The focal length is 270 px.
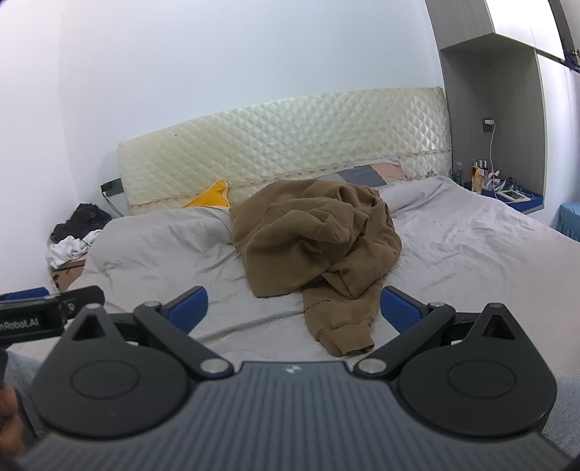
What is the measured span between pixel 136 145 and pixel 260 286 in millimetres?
1025

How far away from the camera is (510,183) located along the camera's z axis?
116.0 cm

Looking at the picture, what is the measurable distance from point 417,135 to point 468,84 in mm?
505

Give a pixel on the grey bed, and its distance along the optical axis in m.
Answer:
[470, 253], 0.595 m

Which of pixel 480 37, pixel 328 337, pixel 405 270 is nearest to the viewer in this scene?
pixel 328 337

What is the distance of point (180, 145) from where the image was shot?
110.9cm

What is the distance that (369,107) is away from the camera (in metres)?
1.13

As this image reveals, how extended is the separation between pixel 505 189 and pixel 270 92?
1.38 m

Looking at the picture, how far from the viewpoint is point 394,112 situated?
3.753 feet

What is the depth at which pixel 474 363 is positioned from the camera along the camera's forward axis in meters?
0.05

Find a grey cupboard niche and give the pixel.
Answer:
[516, 121]

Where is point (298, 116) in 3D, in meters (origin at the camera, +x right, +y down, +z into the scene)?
(0.023, -0.497, 1.116)

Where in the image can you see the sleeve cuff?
(344,339)

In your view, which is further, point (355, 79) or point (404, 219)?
point (355, 79)

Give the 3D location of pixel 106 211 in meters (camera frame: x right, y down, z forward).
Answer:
(-1.076, -0.098, 1.254)

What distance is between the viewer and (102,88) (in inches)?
39.89

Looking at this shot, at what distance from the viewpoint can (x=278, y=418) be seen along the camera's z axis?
0.132 ft

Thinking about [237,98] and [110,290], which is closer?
[110,290]

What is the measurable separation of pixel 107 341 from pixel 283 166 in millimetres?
1169

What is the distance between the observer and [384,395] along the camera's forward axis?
4.5 cm

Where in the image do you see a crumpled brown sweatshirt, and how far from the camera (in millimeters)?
(315, 239), 539 millimeters
